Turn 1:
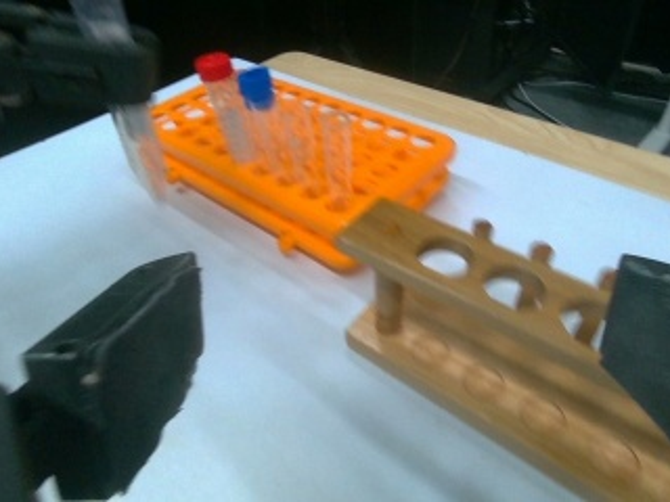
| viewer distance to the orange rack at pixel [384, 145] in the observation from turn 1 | 32.4 cm |
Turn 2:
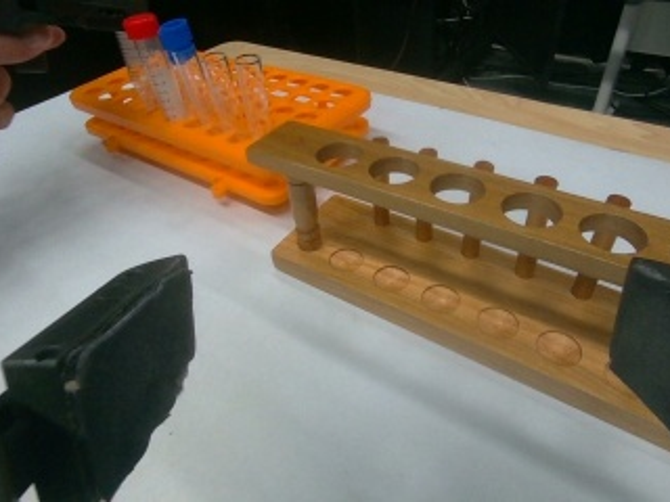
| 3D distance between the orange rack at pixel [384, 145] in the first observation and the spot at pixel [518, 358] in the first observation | 17.4 cm |
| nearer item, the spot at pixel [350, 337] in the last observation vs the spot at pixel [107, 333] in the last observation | The spot at pixel [107, 333] in the last observation |
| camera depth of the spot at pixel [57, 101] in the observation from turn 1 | 17.5 cm |
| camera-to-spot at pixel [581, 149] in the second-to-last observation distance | 41.1 cm |
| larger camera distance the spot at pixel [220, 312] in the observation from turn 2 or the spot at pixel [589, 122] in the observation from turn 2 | The spot at pixel [589, 122] in the observation from turn 2 |
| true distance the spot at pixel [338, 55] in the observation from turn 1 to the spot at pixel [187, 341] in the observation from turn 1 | 164.9 cm |
